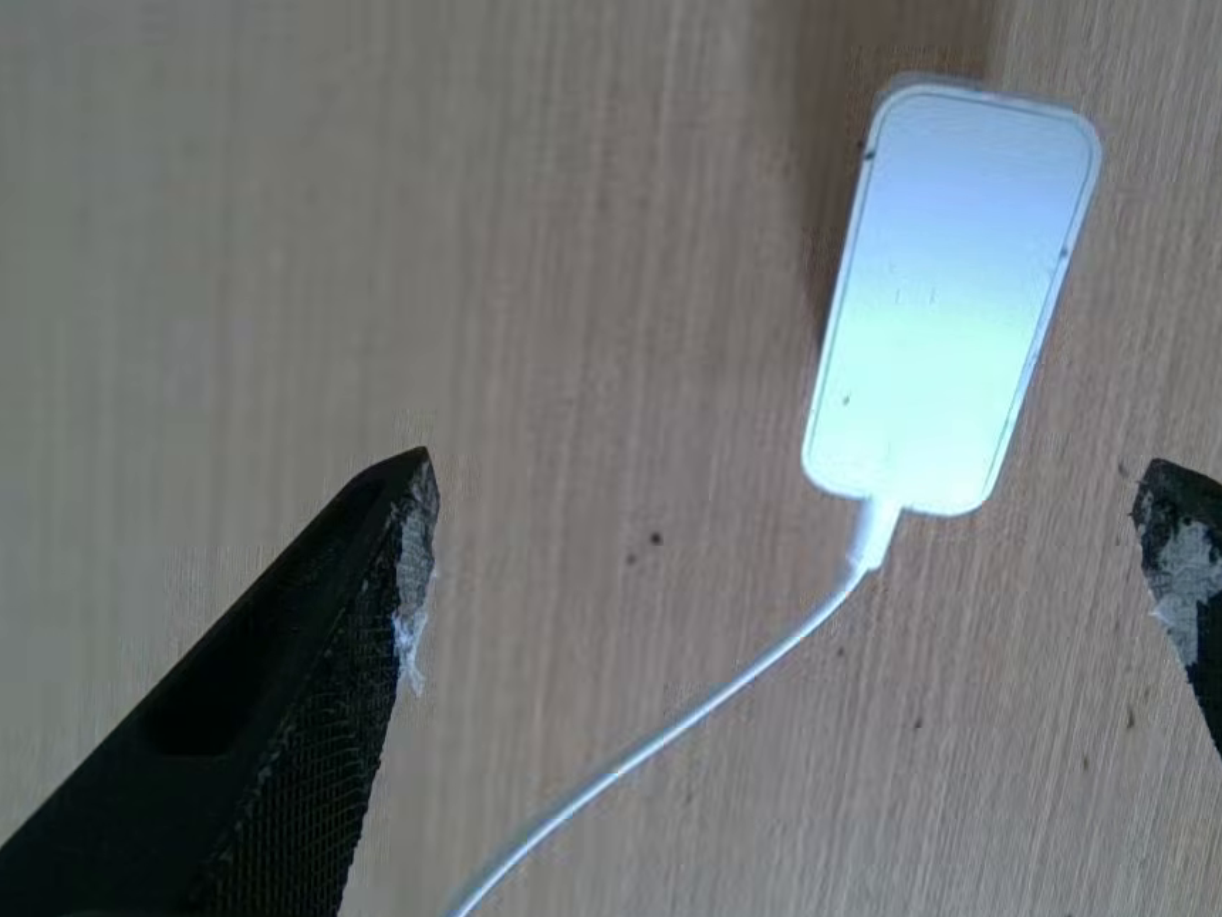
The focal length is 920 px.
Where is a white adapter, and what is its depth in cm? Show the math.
Location: (983, 158)
Edge pixels: (899, 505), (996, 94)
Apparent size = √((996 − 899)² + (505 − 94)²) = 422 px
True size ≈ 5.5 cm
Distance from the camera = focal length × true size ÷ apparent size = 920 × 5.5 ÷ 422 = 12.0 cm
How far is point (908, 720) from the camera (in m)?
0.18
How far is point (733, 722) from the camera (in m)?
0.19
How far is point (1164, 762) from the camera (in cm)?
18.0
